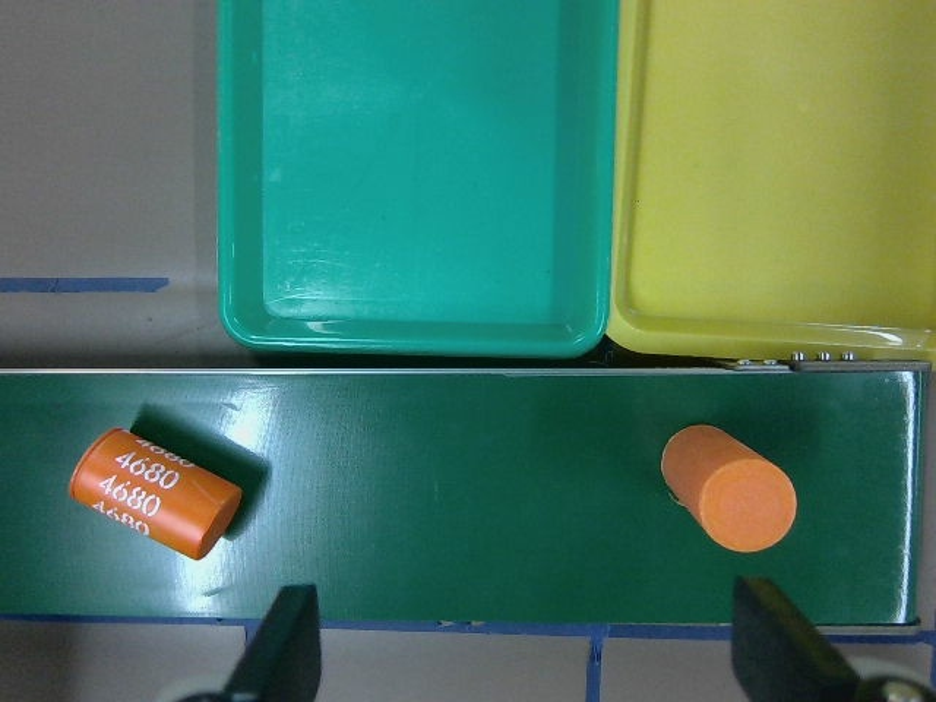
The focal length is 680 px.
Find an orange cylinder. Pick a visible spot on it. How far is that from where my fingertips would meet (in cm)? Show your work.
Where the fingertips would meet: at (521, 595), depth ≈ 16.0 cm
Orange cylinder: at (127, 478), depth ≈ 38.1 cm
Forward = object depth − fingertip depth = 38.1 − 16.0 = 22.1 cm
Right of the fingertips ≈ -20.4 cm
Down from the fingertips ≈ 1.4 cm
Distance = √(forward² + right² + down²) = √(22.1² + (-20.4)² + 1.4²) = 30.1 cm
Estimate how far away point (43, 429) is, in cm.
40.7
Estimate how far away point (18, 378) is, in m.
0.405
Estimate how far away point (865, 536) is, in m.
0.391
